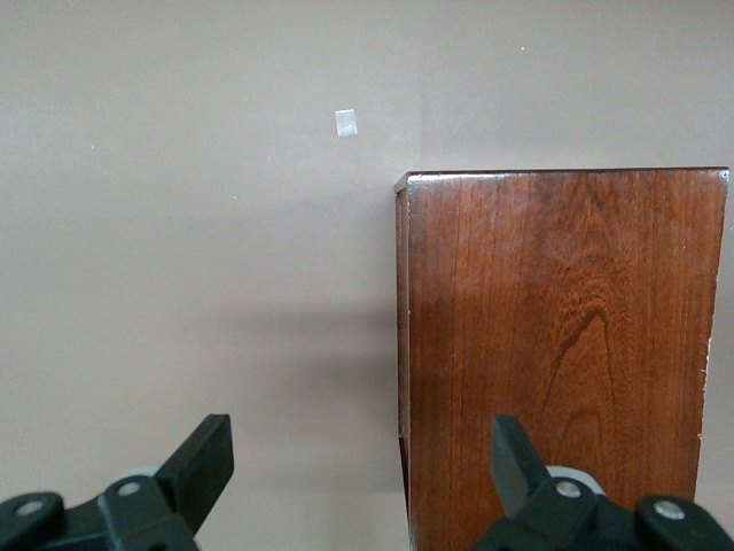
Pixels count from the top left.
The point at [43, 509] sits 10.0 cm from the camera.
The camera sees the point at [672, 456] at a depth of 39.0 cm.
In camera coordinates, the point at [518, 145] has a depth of 54.6 cm.
